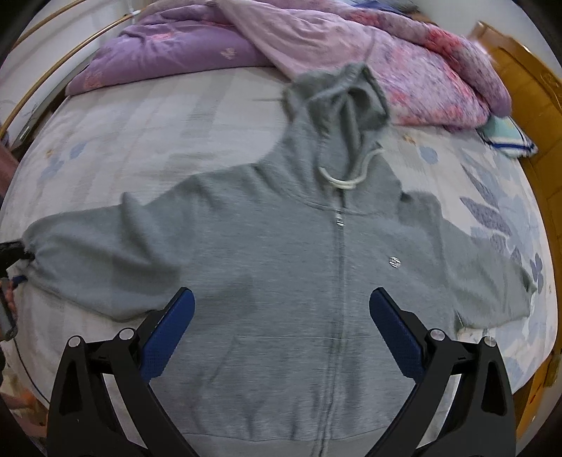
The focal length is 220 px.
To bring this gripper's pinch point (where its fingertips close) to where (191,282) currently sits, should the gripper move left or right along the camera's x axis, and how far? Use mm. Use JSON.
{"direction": "left", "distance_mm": 111}

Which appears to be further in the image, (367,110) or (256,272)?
(367,110)

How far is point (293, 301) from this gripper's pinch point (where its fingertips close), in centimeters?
13.5

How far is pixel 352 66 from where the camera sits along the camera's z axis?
1.220 feet

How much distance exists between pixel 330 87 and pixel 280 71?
7.57 inches

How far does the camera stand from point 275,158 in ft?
1.12

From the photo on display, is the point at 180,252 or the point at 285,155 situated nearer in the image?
the point at 180,252

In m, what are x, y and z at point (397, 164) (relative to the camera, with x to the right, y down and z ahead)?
(0.240, -0.132, 0.383)

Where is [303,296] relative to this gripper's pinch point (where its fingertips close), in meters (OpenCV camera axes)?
(0.028, 0.046, 0.127)

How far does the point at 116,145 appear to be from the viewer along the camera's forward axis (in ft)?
1.09

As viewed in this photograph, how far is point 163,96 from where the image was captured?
1.313 feet

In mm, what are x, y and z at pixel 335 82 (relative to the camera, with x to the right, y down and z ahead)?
(118, -313, 372)

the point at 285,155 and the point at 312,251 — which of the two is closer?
the point at 312,251

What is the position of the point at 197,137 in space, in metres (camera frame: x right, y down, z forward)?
(-0.153, -0.169, 0.354)

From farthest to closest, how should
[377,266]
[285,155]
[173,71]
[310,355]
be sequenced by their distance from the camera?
[173,71]
[285,155]
[377,266]
[310,355]

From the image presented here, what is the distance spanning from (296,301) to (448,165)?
0.50m

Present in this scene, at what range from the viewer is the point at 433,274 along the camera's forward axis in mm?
275

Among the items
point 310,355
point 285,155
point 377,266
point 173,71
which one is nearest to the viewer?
point 310,355

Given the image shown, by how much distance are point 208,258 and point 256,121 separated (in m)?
0.28

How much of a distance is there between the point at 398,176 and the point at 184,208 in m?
0.39

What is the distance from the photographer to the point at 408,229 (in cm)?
30.5

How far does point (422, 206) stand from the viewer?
12.71 inches

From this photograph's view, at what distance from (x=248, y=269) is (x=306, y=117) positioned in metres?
0.29

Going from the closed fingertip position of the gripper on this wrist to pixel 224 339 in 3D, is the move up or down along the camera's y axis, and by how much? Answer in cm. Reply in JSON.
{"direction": "down", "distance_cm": 9.4}

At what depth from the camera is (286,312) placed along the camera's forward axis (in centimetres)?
24.7

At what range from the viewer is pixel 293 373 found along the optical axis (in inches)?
8.63

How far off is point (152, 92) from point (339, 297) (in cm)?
61.9
